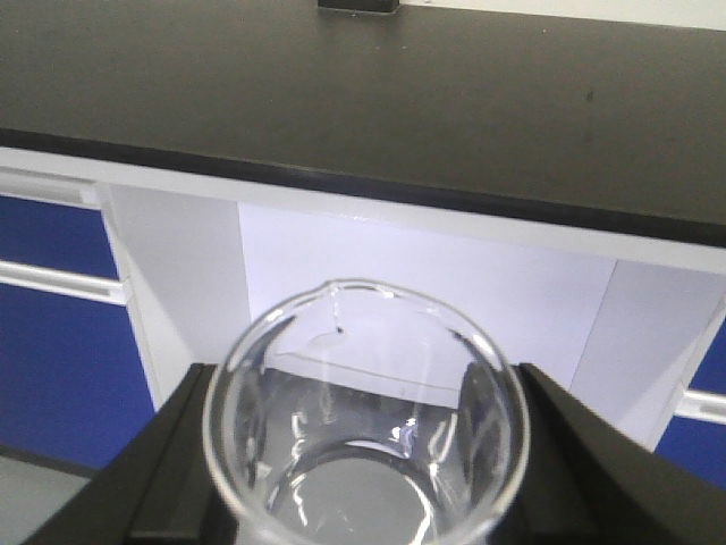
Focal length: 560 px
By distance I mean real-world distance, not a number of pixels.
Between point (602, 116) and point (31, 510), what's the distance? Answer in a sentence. My estimate is 46 inches.
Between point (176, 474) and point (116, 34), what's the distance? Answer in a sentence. My estimate is 37 inches.
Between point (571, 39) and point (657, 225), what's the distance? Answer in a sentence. My estimate is 22 inches.
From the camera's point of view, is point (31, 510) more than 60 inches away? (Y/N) N
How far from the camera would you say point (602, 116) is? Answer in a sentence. It's 26 inches away.
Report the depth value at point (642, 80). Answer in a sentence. The depth is 31 inches.
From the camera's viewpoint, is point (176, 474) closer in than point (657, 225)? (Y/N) Y
